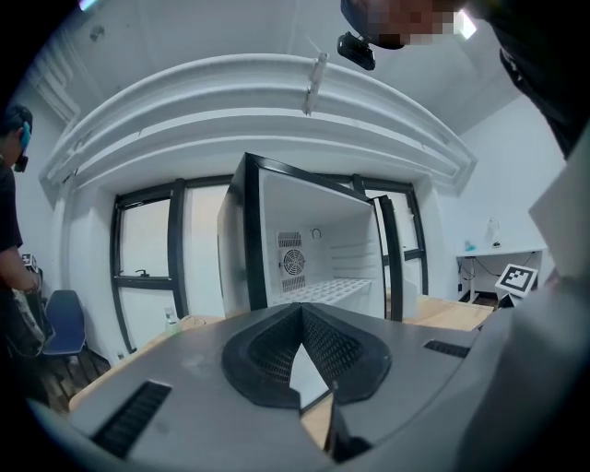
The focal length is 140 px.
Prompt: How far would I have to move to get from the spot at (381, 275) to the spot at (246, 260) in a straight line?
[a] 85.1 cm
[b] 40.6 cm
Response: b

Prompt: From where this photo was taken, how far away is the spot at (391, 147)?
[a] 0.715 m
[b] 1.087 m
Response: b

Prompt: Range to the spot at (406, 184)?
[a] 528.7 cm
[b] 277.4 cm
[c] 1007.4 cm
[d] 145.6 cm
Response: d

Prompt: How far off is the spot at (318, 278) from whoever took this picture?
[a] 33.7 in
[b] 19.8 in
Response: b

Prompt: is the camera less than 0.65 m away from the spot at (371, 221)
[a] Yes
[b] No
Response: a

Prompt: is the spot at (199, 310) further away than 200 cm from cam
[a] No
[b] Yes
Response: a

